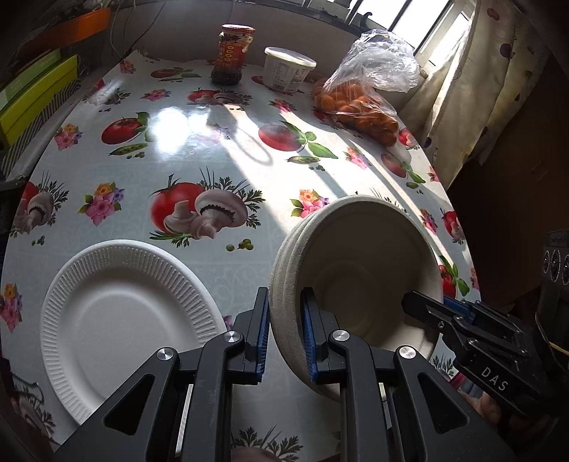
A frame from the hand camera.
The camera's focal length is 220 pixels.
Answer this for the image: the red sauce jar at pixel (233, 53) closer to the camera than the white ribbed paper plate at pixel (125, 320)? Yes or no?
no
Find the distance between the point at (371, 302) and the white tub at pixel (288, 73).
44.8cm
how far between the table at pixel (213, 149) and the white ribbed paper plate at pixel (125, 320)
22.1cm
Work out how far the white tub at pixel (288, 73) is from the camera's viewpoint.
36.1cm
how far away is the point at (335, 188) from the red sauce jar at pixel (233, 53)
32.8cm
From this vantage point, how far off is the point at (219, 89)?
34.3cm
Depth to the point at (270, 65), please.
35.6cm
